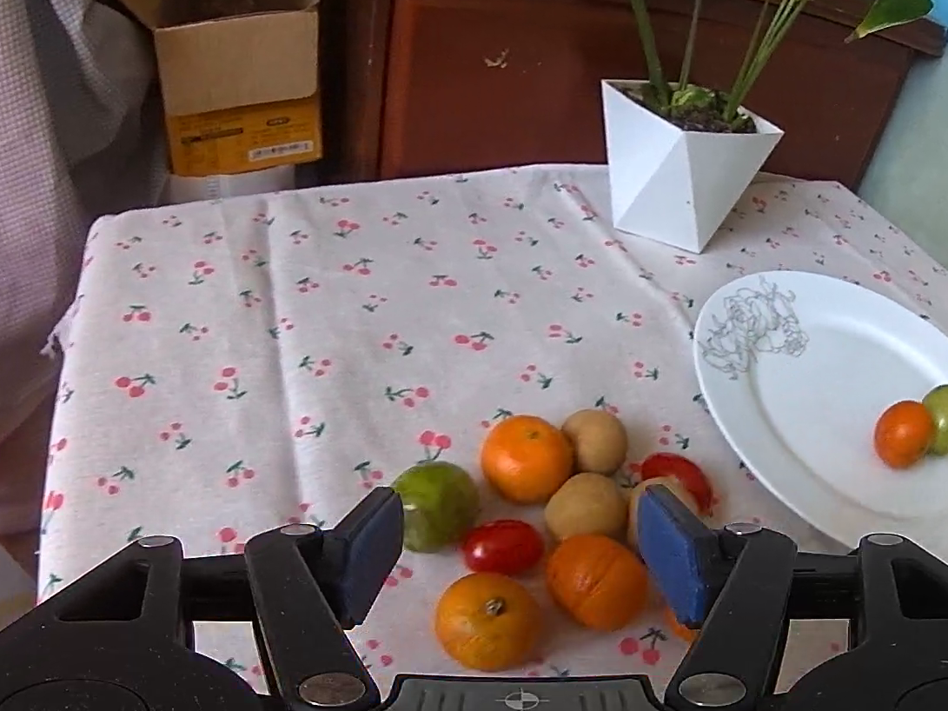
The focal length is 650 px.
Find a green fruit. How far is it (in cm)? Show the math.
Pixel: (436, 505)
Edge pixels: (430, 461), (447, 546)
Span in pixels = sqrt((447 - 430)^2 + (546 - 461)^2) = 87 px
Physical span ≈ 2.8 cm
Distance from the camera = focal length * physical span / span in pixels = 650 * 2.8 / 87 = 20.9 cm
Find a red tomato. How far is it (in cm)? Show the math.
Pixel: (503, 546)
Edge pixels: (463, 542), (545, 551)
Span in pixels = sqrt((545 - 463)^2 + (551 - 542)^2) = 82 px
Physical span ≈ 2.7 cm
Distance from the camera = focal length * physical span / span in pixels = 650 * 2.7 / 82 = 21.4 cm
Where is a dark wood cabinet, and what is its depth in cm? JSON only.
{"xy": [506, 40], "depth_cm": 35.2}
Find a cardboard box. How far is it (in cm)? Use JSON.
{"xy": [236, 66], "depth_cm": 41.2}
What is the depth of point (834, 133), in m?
0.490
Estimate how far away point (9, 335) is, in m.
0.367
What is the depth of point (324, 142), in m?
0.525
